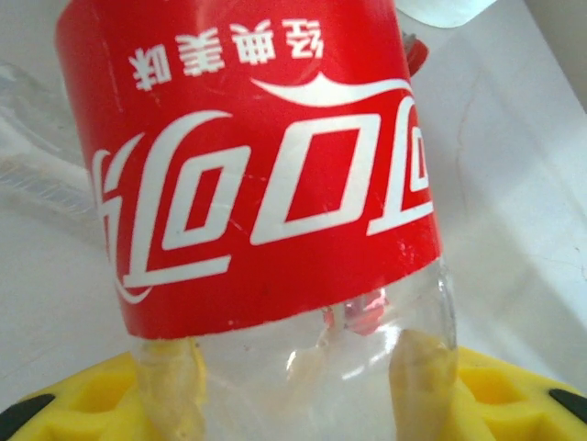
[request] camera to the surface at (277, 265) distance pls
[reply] 2.2 inches.
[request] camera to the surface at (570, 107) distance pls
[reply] 18.5 inches.
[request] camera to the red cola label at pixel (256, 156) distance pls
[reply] 2.2 inches.
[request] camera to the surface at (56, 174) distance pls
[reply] 6.0 inches.
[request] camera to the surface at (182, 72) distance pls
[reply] 2.2 inches.
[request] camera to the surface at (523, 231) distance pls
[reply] 14.2 inches.
